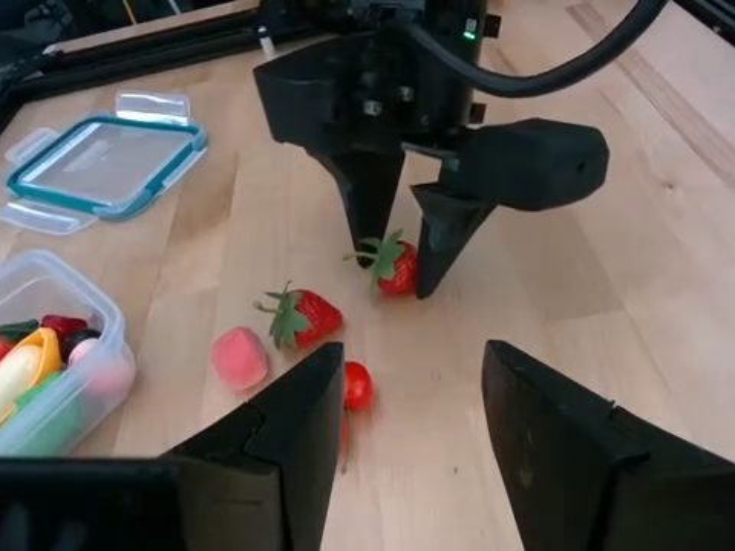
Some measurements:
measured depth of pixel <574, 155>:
19.1 centimeters
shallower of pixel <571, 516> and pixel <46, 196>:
pixel <571, 516>
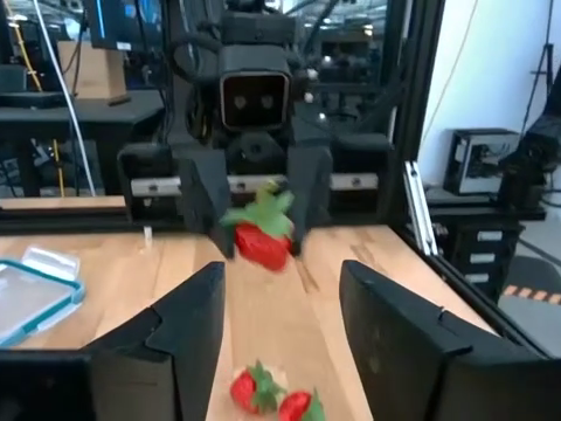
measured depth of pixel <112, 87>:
107.4 centimeters
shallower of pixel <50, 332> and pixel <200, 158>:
pixel <200, 158>
